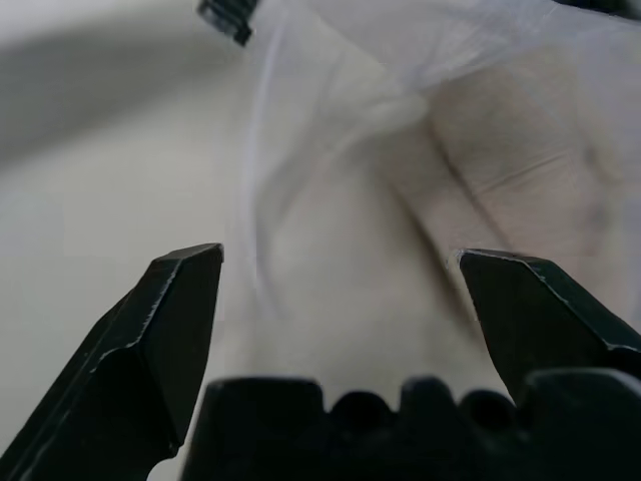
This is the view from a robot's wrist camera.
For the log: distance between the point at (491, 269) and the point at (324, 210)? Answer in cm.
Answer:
11.5 cm
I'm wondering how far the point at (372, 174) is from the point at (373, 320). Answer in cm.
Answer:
8.1 cm
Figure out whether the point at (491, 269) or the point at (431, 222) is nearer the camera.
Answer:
the point at (491, 269)
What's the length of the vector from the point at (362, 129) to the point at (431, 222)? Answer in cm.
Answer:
6.8 cm
